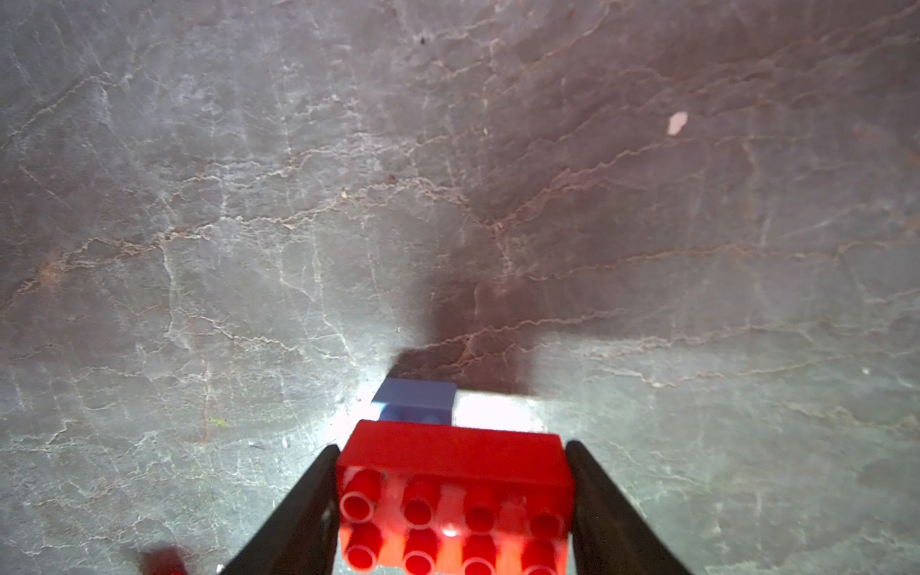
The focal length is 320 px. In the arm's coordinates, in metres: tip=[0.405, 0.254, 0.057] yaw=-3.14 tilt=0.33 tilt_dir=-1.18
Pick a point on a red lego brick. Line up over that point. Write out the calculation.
Red lego brick: at (458, 500)
Spot straight below the gripper: (456, 465)
Offset right in the image ~ 0.002 m
Offset up in the image ~ 0.000 m
Image right, in the arm's axes = (cos(yaw), sin(yaw)) = (cos(-3.14), sin(-3.14)) = (-1.000, -0.002)
Image up, in the arm's axes = (-sin(yaw), cos(yaw)) = (0.002, -1.000)
Move = offset right * image right + offset up * image up = 0.002 * (-1.000, -0.002) + 0.000 * (0.002, -1.000) = (-0.002, 0.000) m
Goal = tip + move = (0.405, 0.254) + (-0.002, 0.000) = (0.403, 0.254) m
Distance to move = sqrt((-0.002)**2 + 0.000**2) = 0.002 m
Lined up to begin with (within 0.02 m)? 0.002 < 0.02, so yes
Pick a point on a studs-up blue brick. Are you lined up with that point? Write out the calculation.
Studs-up blue brick: at (407, 400)
Spot straight below the gripper: (456, 465)
Offset right in the image ~ -0.022 m
Offset up in the image ~ 0.003 m
Image right, in the arm's axes = (cos(yaw), sin(yaw)) = (cos(-3.14), sin(-3.14)) = (-1.000, -0.002)
Image up, in the arm's axes = (-sin(yaw), cos(yaw)) = (0.002, -1.000)
Move = offset right * image right + offset up * image up = -0.022 * (-1.000, -0.002) + 0.003 * (0.002, -1.000) = (0.022, -0.003) m
Goal = tip + move = (0.405, 0.254) + (0.022, -0.003) = (0.427, 0.251) m
Distance to move = sqrt(0.022**2 + (-0.003)**2) = 0.022 m
Lined up (within 0.02 m)? 0.022 >= 0.02, so no
